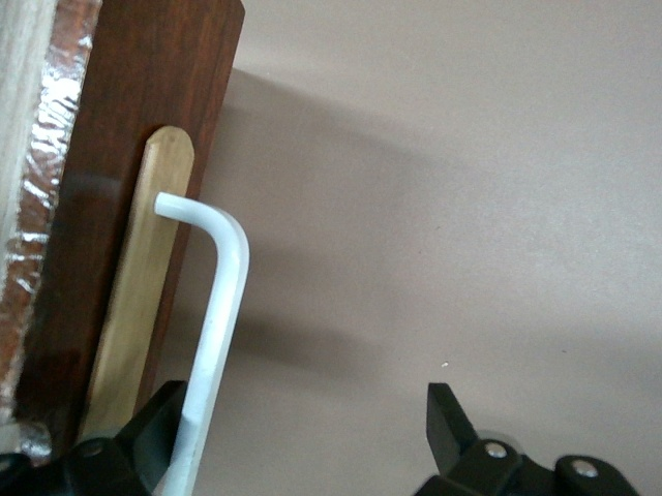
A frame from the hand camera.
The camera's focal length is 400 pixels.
| more distant: the spot at pixel (159, 260) or the spot at pixel (332, 339) | The spot at pixel (332, 339). |
| the spot at pixel (558, 134) depth estimate | 257 mm. |
| viewer distance to the spot at pixel (92, 390) | 130 mm. |
| proximity winner the spot at pixel (92, 280) vs the spot at pixel (356, 334) | The spot at pixel (92, 280). |
| depth of the spot at pixel (176, 454) | 130 mm. |
